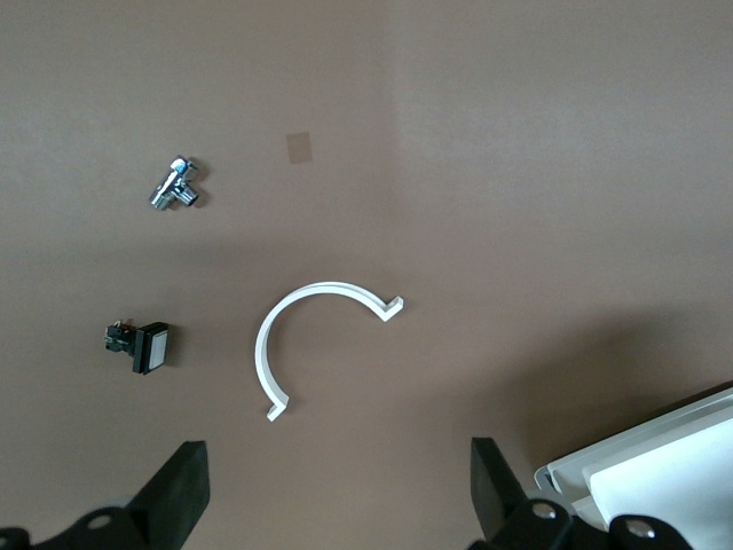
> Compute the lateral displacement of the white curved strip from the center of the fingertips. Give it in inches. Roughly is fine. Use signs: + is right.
1
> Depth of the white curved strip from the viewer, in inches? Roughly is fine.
18
